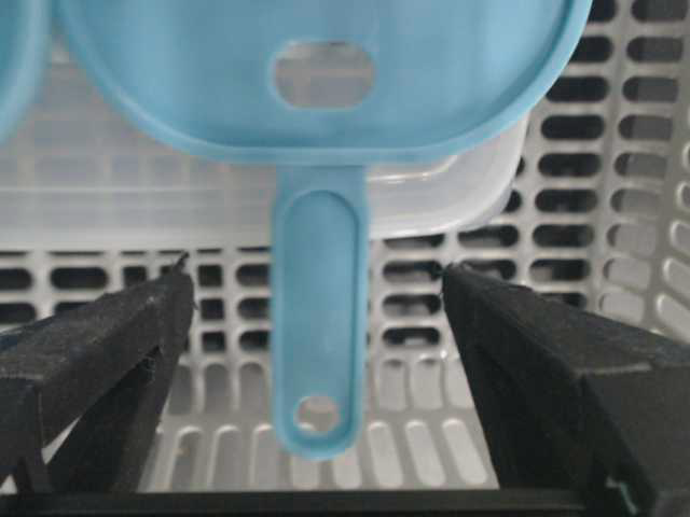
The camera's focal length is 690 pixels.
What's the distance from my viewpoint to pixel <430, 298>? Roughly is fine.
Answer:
285 mm
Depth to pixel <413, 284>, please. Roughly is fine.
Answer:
278 mm
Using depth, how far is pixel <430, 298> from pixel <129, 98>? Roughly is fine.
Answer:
158 mm
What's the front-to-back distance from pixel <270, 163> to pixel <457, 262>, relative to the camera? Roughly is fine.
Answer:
101 mm
